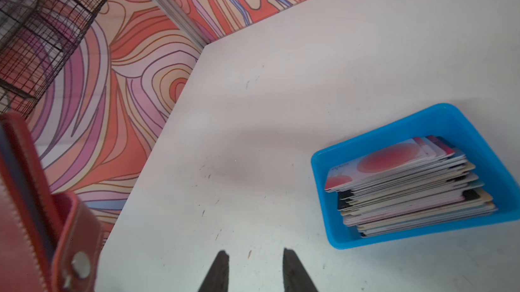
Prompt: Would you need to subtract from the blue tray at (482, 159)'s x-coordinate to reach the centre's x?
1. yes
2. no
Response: 1

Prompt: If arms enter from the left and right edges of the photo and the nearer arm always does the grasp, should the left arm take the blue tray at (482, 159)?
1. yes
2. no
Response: 2

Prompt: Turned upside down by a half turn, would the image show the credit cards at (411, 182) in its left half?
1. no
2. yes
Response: 2

